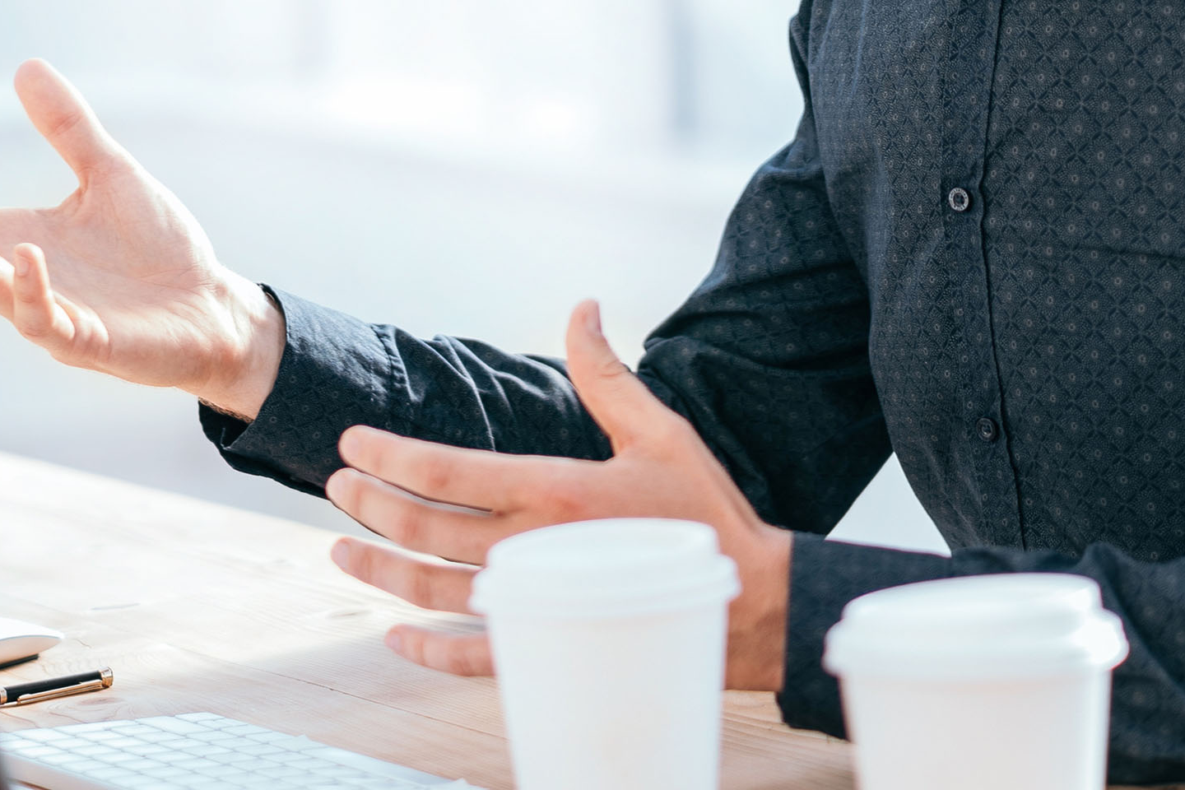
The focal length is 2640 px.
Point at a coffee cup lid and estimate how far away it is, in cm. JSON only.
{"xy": [978, 630], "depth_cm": 81.2}
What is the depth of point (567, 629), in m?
0.859
